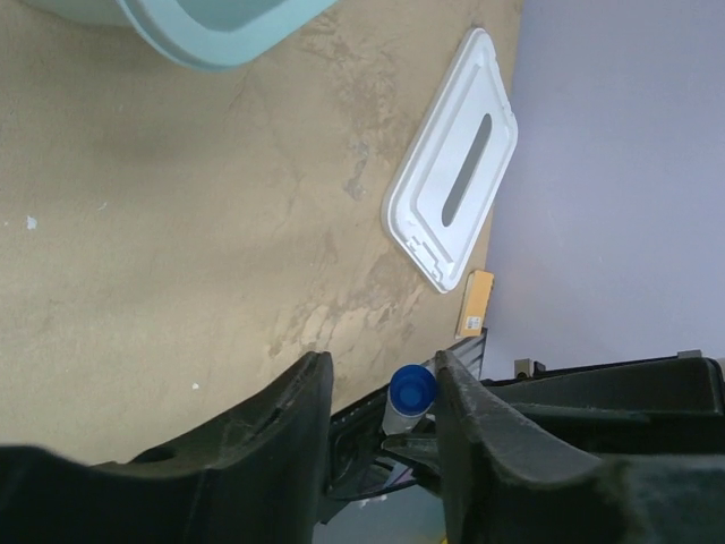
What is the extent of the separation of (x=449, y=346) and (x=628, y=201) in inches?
13.08

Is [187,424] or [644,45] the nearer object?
[187,424]

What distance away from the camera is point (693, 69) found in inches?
22.74

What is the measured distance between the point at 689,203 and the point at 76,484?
0.729 m

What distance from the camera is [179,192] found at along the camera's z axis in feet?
1.113

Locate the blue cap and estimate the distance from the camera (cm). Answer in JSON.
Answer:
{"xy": [412, 388], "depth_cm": 13.4}

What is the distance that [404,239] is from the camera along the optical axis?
55.4cm

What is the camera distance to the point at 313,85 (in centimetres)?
41.1

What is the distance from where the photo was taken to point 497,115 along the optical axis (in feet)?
2.164

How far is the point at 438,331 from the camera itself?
0.701 metres

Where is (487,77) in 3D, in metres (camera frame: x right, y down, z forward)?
(0.162, -0.251, 0.616)

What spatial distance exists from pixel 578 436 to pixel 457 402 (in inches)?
4.32

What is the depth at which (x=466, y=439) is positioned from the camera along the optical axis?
7.9 centimetres

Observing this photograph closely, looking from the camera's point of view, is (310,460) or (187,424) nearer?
(310,460)

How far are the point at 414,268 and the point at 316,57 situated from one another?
0.925 feet

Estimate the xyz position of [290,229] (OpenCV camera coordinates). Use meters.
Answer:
(-0.061, -0.036, 0.428)

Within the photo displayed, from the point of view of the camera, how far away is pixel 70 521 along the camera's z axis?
3.9 centimetres
